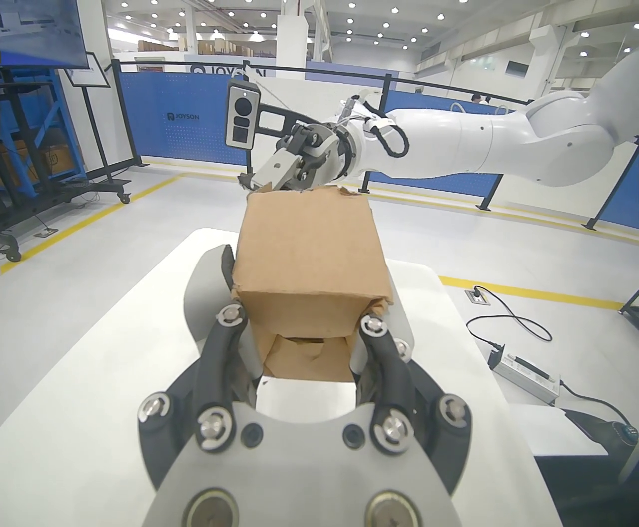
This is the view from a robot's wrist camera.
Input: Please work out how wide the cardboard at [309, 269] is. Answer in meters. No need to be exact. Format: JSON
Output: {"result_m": 0.06}
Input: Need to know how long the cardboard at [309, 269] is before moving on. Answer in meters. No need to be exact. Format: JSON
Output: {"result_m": 0.10}
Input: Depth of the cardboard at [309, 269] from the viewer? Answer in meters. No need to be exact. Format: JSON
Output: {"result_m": 0.10}
